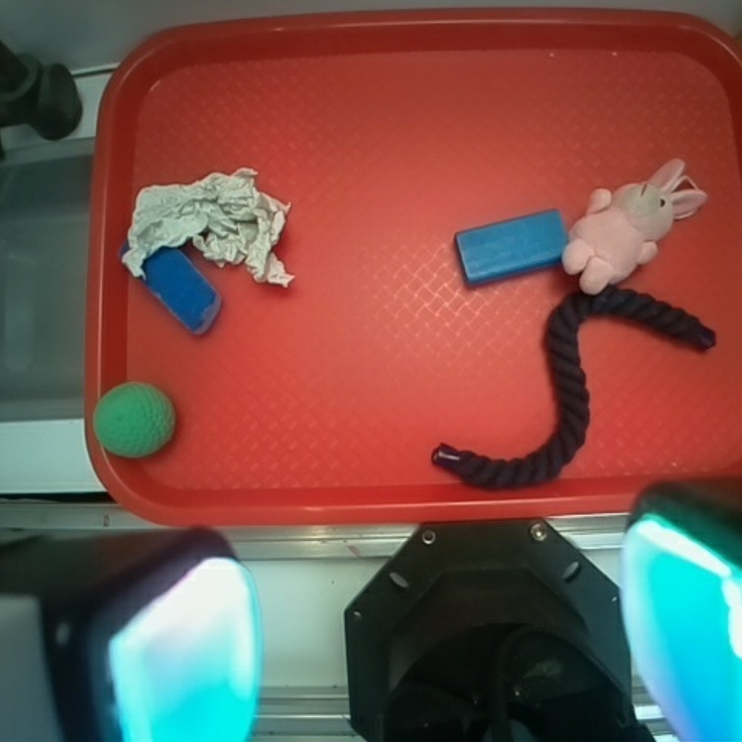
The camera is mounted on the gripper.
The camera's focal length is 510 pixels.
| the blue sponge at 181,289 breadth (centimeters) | 2.9 |
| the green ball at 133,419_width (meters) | 0.047 |
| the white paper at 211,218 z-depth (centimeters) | 31.2 |
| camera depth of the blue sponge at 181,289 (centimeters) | 30.9 |
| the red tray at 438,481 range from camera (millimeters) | 313 |
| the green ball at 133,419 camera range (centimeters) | 29.0 |
